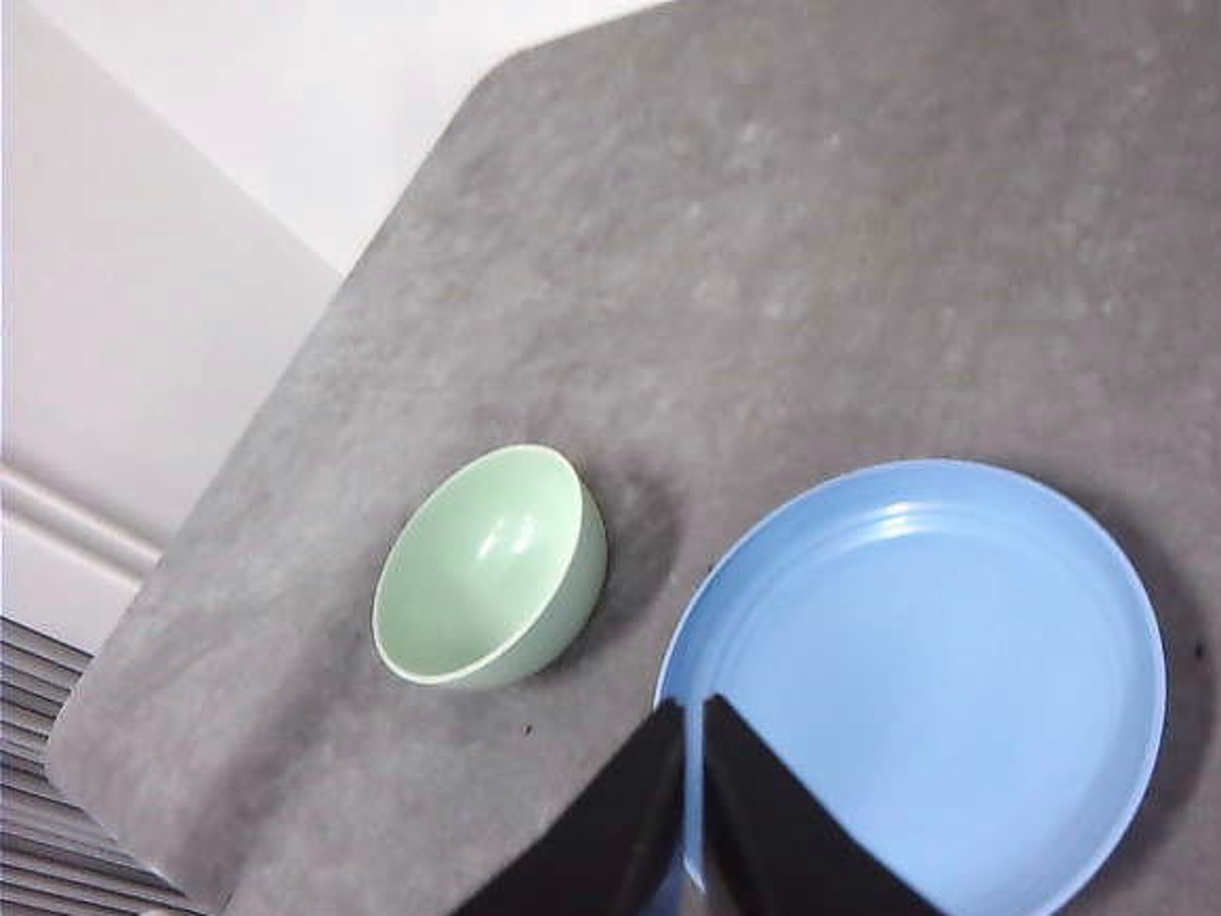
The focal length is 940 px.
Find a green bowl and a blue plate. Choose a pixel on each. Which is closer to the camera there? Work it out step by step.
Green bowl: pixel (497, 566), depth ≈ 55.2 cm
Blue plate: pixel (932, 631), depth ≈ 37.9 cm
Comparison: 37.9 < 55.2
Closer to the camera: blue plate
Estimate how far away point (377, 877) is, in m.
0.474
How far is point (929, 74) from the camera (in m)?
0.576
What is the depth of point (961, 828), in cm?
33.5
